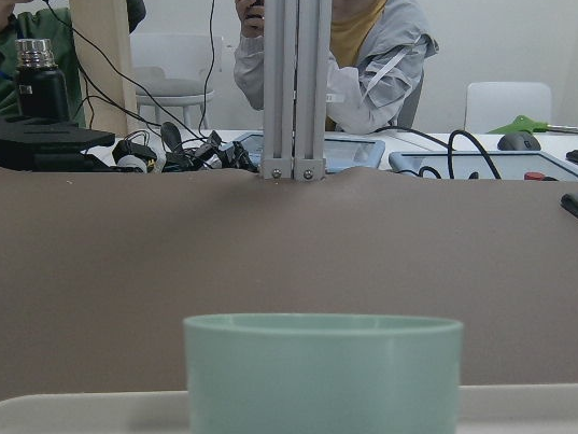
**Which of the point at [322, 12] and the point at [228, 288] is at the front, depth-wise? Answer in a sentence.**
Looking at the point at [322, 12] and the point at [228, 288], the camera sits closer to the point at [228, 288].

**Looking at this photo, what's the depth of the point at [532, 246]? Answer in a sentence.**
The distance between the lens and the point at [532, 246] is 39.8 cm.

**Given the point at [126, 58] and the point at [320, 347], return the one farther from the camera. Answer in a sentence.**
Between the point at [126, 58] and the point at [320, 347], the one lying at greater depth is the point at [126, 58].

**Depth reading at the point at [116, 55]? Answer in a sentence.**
Measured from the camera, the point at [116, 55] is 109.6 cm away.

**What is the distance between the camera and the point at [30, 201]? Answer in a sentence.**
Along the camera's viewing axis, the point at [30, 201] is 45.7 cm out.

